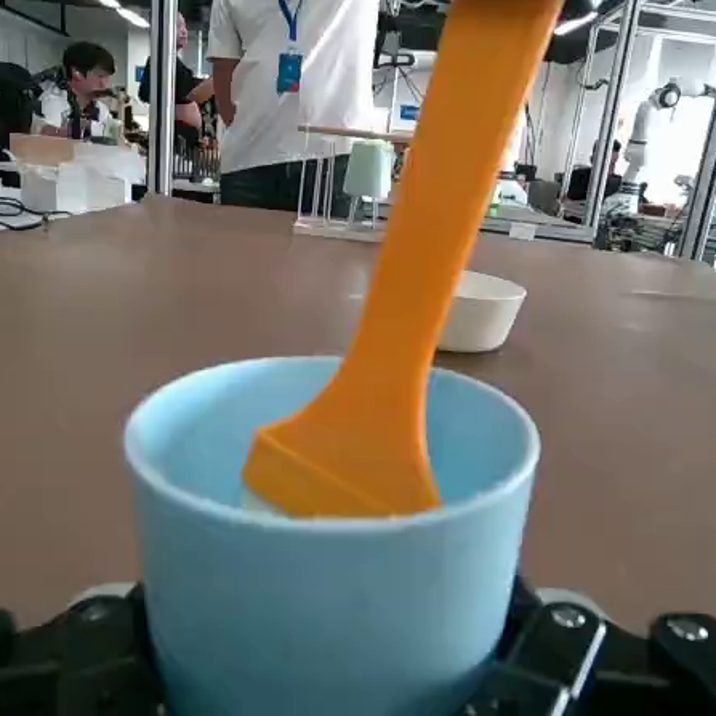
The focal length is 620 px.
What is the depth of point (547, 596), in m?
0.114
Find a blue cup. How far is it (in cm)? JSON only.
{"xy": [281, 615], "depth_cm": 7.8}
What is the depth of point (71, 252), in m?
0.669
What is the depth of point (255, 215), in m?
1.226
